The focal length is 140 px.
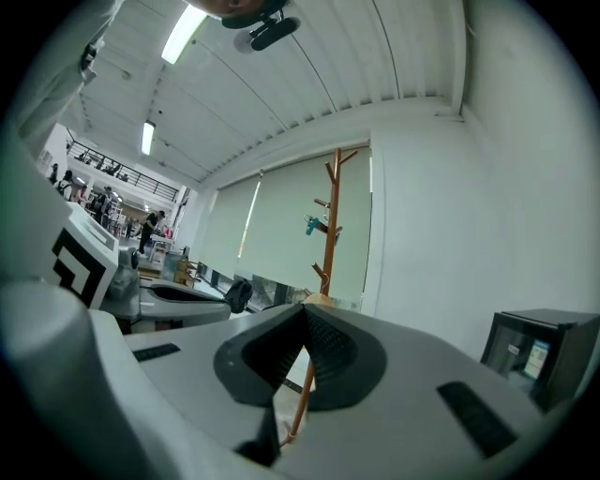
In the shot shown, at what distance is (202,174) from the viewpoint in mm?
3396

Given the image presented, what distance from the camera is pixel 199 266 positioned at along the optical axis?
301.1 centimetres

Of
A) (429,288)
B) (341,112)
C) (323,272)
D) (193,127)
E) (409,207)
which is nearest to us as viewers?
(323,272)

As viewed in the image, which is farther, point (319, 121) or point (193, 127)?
point (193, 127)

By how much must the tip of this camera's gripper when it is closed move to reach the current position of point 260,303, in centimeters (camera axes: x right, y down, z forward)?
(-58.0, 88.2, 174.2)

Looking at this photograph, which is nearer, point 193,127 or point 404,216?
point 404,216

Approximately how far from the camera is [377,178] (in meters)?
1.025

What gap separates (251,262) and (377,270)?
63.49 inches

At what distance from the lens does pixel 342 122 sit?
1291mm

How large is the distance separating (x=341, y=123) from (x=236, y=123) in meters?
1.603

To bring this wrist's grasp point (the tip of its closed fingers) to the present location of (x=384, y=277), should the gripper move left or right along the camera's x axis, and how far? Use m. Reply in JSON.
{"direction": "right", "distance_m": 0.557}

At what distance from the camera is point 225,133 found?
1.952 m

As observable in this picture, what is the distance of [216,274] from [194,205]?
2.636 metres

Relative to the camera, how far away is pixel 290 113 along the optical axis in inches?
59.68

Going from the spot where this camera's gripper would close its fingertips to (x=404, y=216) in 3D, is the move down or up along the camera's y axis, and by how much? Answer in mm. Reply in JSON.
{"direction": "up", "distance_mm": 200}

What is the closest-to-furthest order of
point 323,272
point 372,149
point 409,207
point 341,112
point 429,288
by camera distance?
point 323,272 < point 429,288 < point 409,207 < point 372,149 < point 341,112

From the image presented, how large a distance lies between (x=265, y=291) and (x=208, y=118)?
282.9 centimetres

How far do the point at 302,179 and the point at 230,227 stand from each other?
1639mm

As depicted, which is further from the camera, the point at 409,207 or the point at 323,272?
the point at 409,207

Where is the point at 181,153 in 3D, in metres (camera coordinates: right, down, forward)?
(-2.841, -1.983, 2.443)

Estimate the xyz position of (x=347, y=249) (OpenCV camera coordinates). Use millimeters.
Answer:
(416, 116, 1250)

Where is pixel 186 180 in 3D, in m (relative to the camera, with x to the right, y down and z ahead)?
(-3.528, -1.732, 3.439)

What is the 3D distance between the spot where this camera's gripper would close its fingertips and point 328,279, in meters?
0.416

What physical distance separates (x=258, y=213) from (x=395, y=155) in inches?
74.09

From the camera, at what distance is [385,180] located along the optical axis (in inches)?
38.70

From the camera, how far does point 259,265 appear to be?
5.993 ft

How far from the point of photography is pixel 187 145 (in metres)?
2.228
